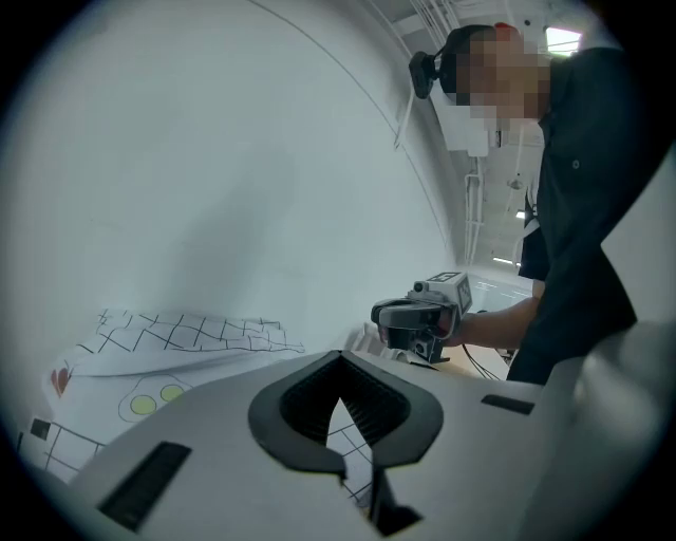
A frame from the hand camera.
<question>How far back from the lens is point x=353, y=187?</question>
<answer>80.7 centimetres.</answer>
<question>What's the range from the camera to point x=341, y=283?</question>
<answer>88.8 centimetres.</answer>
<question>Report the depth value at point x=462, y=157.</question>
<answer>185.9 centimetres.</answer>
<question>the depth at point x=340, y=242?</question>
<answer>82.4 centimetres.</answer>
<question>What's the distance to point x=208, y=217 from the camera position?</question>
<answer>40.3 centimetres.</answer>
